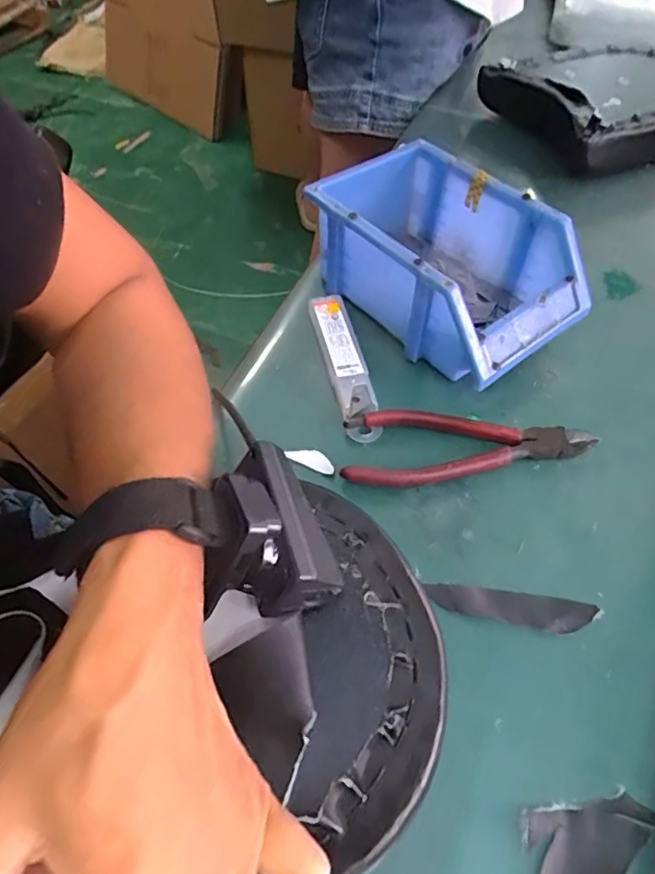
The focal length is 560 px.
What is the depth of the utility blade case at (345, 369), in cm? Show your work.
Edges: (324, 297), (369, 443)
Actual size parallel to the image plane ≈ 10.7 cm
Size in pixels = √((369 − 324)² + (443 − 297)²) = 153 px
Depth = focal length × actual size ÷ size in pixels = 560 × 10.7 ÷ 153 = 39.2 cm
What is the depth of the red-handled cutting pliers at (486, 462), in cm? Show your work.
Edges: (345, 428), (566, 428)
Actual size parallel to the image plane ≈ 13.8 cm
Size in pixels = 566 − 345 = 221 px
Depth = focal length × actual size ÷ size in pixels = 560 × 13.8 ÷ 221 = 35.0 cm
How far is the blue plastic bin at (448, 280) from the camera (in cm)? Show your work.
Edges: (307, 187), (570, 326)
Actual size parallel to the image plane ≈ 21.6 cm
Size in pixels = √((570 − 307)² + (326 − 187)²) = 297 px
Depth = focal length × actual size ÷ size in pixels = 560 × 21.6 ÷ 297 = 40.7 cm
